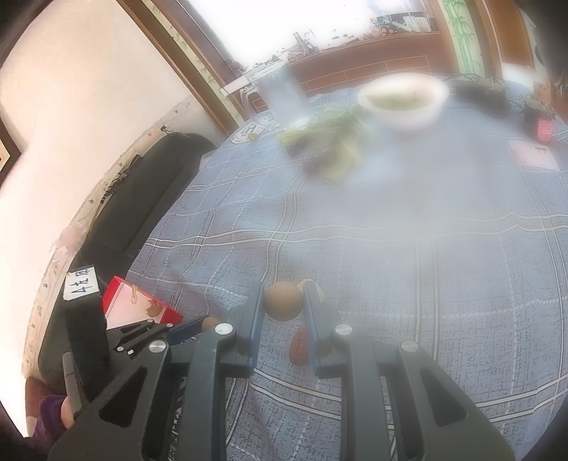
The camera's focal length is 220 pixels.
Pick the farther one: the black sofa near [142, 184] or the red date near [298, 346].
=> the black sofa
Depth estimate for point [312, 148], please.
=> 13.3 inches
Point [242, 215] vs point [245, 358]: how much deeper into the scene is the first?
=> 9.3 inches
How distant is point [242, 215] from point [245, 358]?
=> 9.8 inches
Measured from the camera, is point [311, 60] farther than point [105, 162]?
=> no
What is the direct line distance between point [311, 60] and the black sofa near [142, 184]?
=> 41.4 inches
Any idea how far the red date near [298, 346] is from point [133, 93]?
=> 65.4 inches
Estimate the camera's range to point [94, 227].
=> 32.2 inches
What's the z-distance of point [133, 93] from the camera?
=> 38.4 inches
